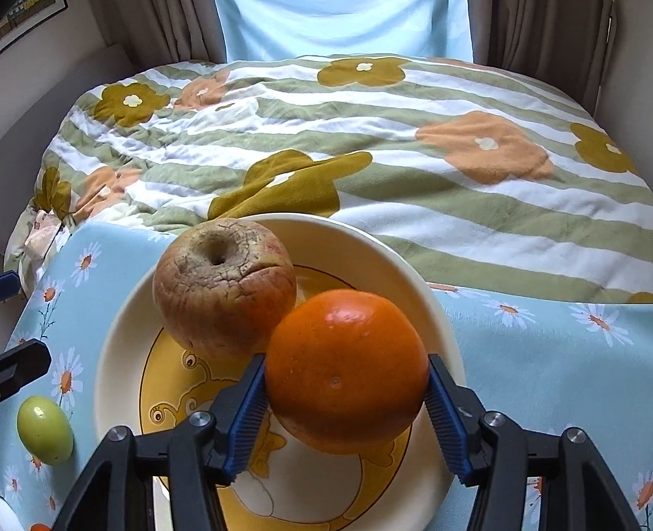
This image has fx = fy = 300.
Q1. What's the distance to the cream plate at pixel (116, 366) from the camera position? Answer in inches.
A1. Somewhere near 5.7 in.

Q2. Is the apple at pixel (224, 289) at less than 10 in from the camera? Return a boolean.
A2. True

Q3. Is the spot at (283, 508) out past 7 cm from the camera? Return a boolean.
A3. True

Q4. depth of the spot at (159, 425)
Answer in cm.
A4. It's roughly 14.0 cm from the lens.

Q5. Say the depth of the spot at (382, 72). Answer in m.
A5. Depth: 0.718 m.

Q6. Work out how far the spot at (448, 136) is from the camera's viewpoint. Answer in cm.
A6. Looks like 53.1 cm.

